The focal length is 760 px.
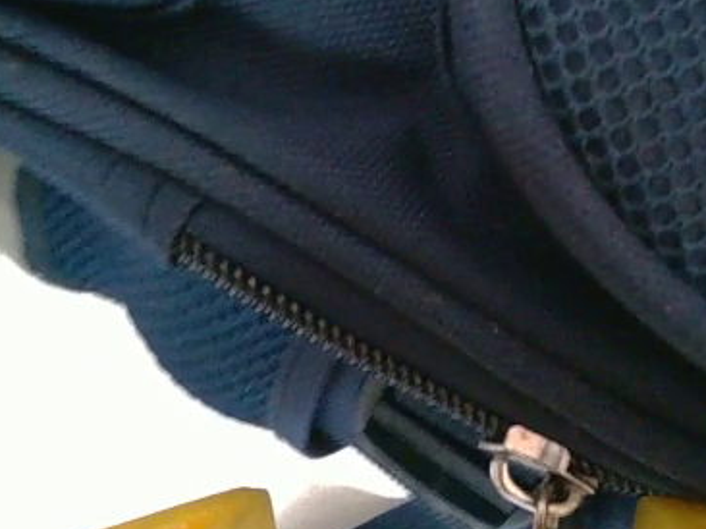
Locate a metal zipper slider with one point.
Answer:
[539,472]

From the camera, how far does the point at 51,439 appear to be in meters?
0.247

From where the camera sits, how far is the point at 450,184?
72 millimetres

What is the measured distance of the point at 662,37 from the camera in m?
0.062

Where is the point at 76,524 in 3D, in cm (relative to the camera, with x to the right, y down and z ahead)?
(-8.4, 7.9, 24.7)

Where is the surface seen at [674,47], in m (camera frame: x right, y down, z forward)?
(0.028, -0.019, 0.062)

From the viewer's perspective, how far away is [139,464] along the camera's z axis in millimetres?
238

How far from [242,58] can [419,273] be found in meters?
0.027

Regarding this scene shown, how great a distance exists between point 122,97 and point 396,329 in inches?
1.26

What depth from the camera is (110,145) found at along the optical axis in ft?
0.226

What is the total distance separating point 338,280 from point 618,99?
3.0cm

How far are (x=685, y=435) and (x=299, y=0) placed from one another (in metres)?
0.057

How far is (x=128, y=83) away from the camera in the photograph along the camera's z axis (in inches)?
2.69

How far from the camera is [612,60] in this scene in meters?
0.063

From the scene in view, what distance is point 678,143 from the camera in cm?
6.4

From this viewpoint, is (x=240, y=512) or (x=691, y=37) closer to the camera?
(x=691, y=37)
